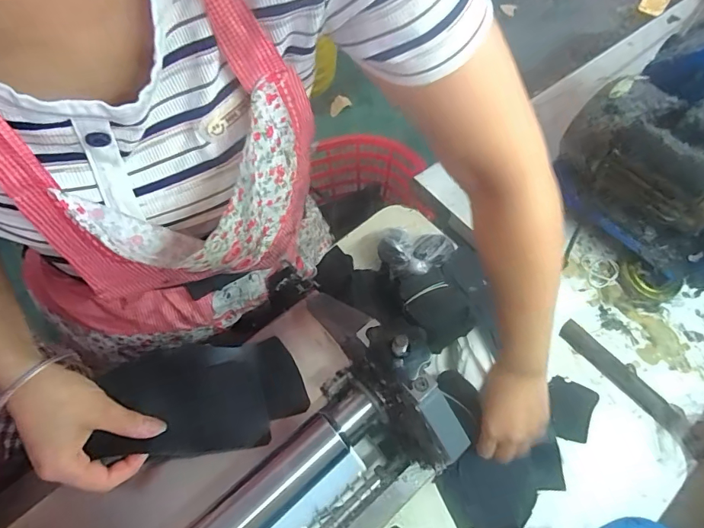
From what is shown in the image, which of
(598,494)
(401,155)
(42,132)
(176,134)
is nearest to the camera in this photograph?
(42,132)

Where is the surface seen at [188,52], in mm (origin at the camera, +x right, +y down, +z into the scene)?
(-90, -117, 240)

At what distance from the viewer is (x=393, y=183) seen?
144.6 centimetres

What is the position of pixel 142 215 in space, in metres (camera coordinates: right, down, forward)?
(-0.131, -0.031, 0.274)

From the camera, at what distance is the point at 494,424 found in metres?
0.46

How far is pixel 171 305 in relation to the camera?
18.05 inches

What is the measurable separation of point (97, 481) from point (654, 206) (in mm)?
675

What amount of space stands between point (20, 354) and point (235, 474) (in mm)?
201

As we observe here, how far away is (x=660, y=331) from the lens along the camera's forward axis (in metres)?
0.60

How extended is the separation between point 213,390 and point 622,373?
52.2 centimetres

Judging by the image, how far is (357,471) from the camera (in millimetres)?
408

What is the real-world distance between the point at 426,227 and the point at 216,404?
43.1 cm

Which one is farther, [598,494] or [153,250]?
[598,494]

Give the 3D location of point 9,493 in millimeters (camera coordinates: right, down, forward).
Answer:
(-431, 288, 561)

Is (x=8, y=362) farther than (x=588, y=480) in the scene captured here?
No

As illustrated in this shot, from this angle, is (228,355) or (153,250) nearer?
(153,250)

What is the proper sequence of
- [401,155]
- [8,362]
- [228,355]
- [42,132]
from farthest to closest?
[401,155] > [228,355] > [8,362] > [42,132]

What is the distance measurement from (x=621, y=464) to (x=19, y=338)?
2.166ft

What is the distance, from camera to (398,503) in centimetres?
41.9

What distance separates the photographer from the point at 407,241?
656mm

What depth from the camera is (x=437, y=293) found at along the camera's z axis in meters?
0.60

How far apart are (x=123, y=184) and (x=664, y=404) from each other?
654 mm

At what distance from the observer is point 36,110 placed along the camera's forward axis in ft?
0.68
